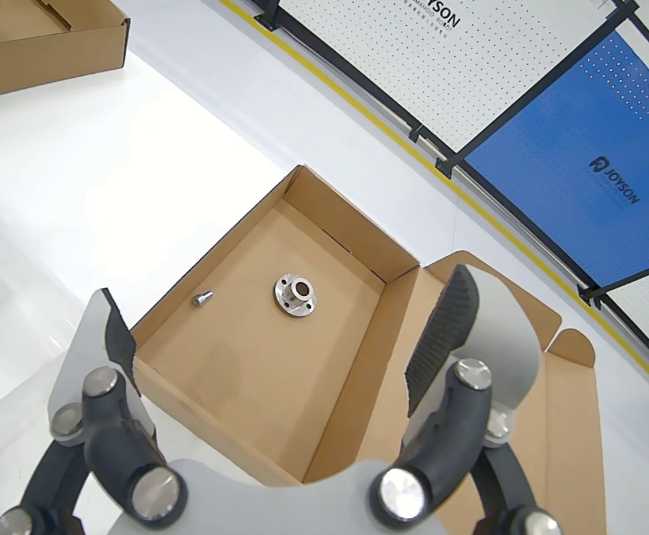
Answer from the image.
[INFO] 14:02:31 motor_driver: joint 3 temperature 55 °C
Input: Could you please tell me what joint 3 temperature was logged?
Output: 55 °C
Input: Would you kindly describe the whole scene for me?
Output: A two-fingered gripper is held over an open cardboard box on a white surface, with a flanged metal part and a small metal fastener inside. Another cardboard box sits at the upper left. Perforated white and blue panels in black frames stand in the upper right.
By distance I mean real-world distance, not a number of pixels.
Input: How far is point (468, 93) away from point (338, 466)?
Output: 174 cm
Input: The short silver bolt at (203, 299) and point (249, 124): distance?
Output: 115 cm
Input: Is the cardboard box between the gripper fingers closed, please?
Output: No, that box is open.
Input: From where this photo was taken, how far away is point (600, 211)?
Output: 176 cm
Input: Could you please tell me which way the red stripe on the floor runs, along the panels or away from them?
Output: The stripe is actually yellow, and it runs along the panels.
